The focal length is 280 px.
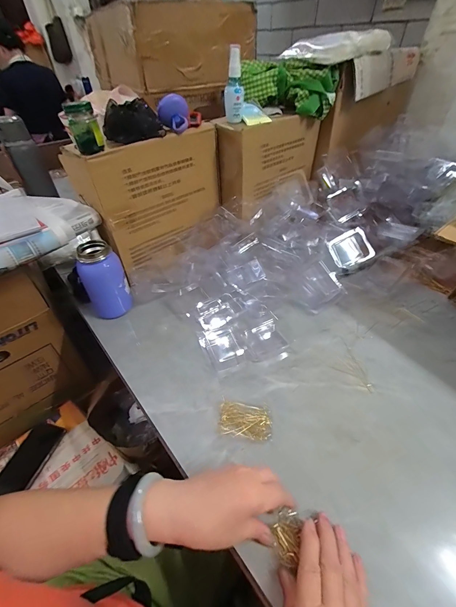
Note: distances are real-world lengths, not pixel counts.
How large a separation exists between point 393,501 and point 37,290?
687 mm

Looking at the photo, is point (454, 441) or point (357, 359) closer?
point (454, 441)

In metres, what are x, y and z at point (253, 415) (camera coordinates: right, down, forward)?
(0.037, 0.159, 0.396)

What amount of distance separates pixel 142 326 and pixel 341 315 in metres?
0.39

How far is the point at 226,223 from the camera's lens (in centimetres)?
67.0

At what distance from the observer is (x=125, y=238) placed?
1.871 feet

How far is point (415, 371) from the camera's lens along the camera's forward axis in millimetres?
455

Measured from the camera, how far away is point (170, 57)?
0.69 meters

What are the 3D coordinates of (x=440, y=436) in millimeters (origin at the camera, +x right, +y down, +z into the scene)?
(285, 179, 375)

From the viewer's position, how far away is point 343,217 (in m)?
0.67

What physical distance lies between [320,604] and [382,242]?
2.221 feet

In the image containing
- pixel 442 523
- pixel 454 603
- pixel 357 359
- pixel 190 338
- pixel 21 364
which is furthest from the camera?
pixel 21 364

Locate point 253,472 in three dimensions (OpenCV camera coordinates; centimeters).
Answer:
(2.7, 17.7, 29.2)

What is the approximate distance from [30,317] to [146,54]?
639mm

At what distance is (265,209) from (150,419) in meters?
0.53

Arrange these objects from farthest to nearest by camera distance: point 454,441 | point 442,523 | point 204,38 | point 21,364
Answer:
point 204,38
point 21,364
point 454,441
point 442,523

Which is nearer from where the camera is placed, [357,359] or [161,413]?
[161,413]

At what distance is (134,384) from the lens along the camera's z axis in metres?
0.45

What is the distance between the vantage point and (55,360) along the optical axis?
26.98 inches

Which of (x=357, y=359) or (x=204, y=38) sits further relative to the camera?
(x=204, y=38)

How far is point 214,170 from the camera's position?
0.62 metres

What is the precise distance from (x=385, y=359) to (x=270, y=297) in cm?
23.2

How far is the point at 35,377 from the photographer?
667 millimetres
